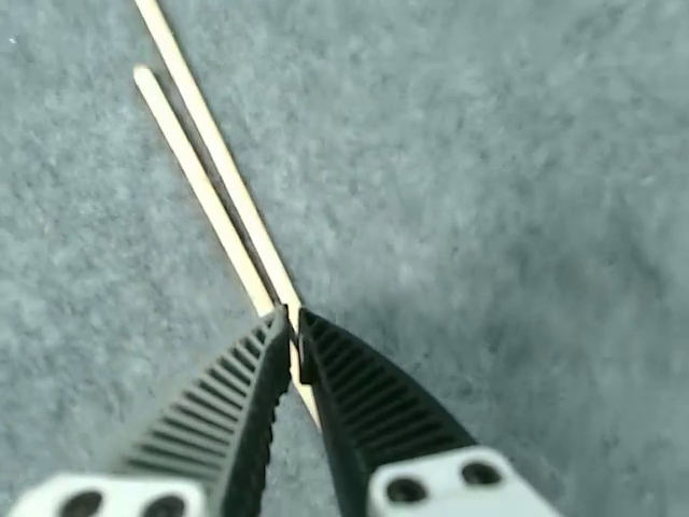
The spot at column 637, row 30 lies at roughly 14.5 cm from the camera.
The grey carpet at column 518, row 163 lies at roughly 14.4 cm from the camera.
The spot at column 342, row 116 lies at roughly 14.5 cm from the camera.
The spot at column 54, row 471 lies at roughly 15.2 cm from the camera.
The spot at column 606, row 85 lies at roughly 14.6 cm from the camera.
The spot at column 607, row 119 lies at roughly 14.7 cm from the camera.
